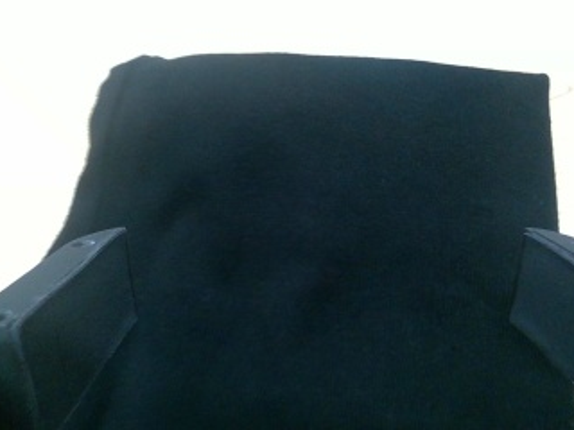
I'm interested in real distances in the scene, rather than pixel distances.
As the crow flies, the point at (165, 120) to the point at (382, 190) is 7.2 cm.
The segment joining the point at (268, 68) and the point at (31, 94) has a length of 13.1 cm.
The point at (165, 120) lies at roughly 12.6 cm from the camera.
Of the point at (137, 163) and the point at (521, 375), the camera is farther from the point at (137, 163).
Comparing how far the point at (503, 271) and the point at (31, 94) are from the camera, the farther is the point at (31, 94).
The depth of the point at (382, 190) is 11.3 cm.
